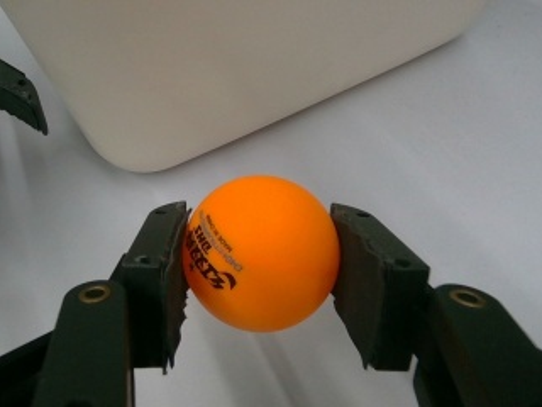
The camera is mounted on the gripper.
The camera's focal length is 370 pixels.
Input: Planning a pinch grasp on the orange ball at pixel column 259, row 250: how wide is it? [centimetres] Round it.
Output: Approx. 3 centimetres
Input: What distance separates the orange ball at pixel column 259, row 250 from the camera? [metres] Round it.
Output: Approx. 0.07 metres
